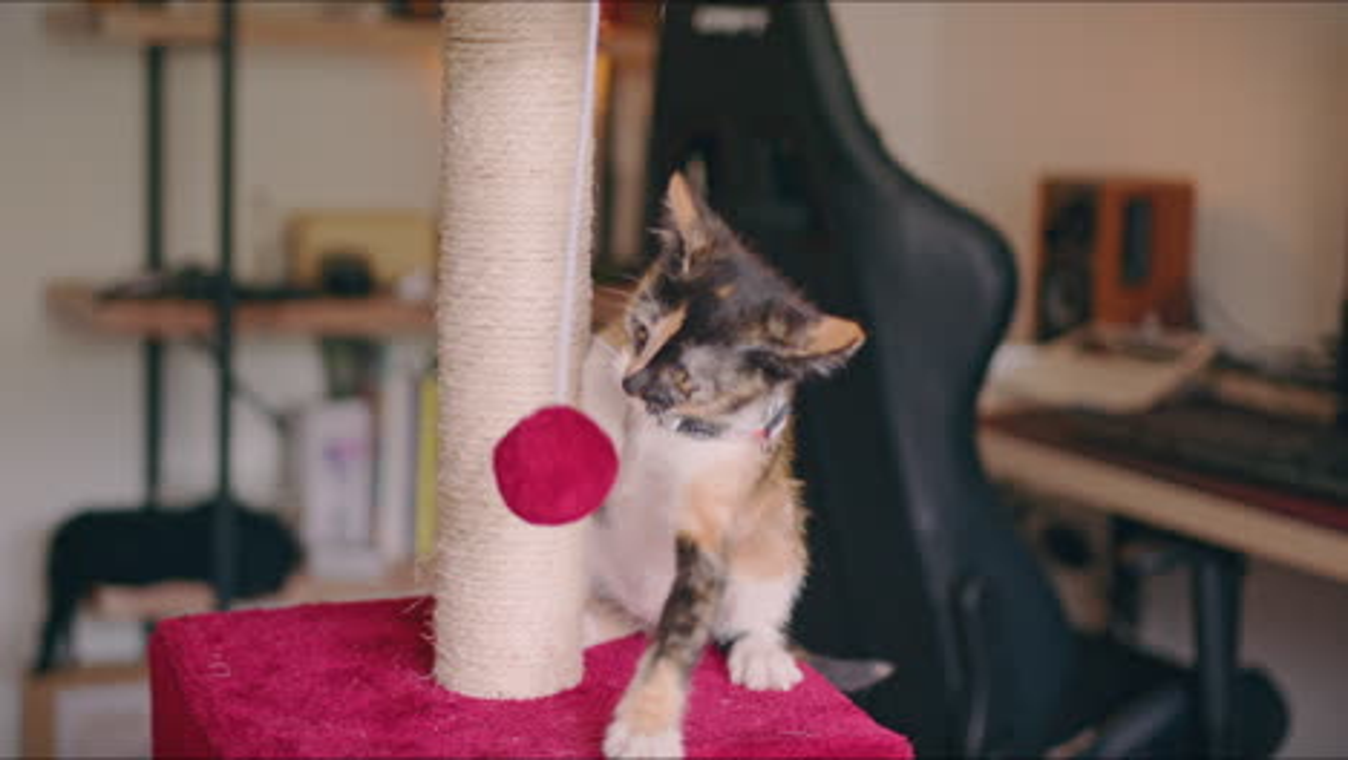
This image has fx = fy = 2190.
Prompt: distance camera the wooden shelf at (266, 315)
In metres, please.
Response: 2.661

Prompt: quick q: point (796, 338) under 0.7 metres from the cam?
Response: No.

